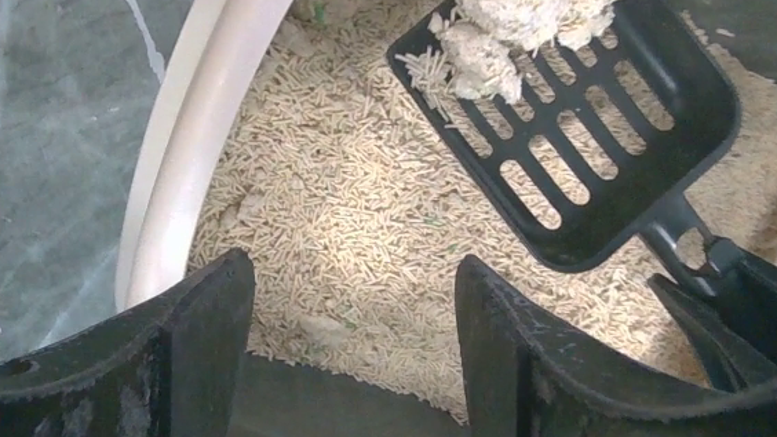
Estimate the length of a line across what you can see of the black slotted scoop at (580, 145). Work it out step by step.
Real size ~ 9.8 cm
Endpoints: (498, 210), (704, 50)
Size in pixels = sqrt((704 - 498)**2 + (210 - 50)**2) = 261 px
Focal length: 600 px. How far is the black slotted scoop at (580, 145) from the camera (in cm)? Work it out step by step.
Distance = focal length * real size / size in pixels = 600 * 9.8 / 261 = 22.5 cm
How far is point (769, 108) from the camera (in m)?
0.311
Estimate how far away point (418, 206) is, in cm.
28.0
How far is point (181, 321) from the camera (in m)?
0.095
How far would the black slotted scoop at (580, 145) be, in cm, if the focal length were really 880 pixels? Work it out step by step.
Distance = focal length * real size / size in pixels = 880 * 9.8 / 261 = 33.0 cm
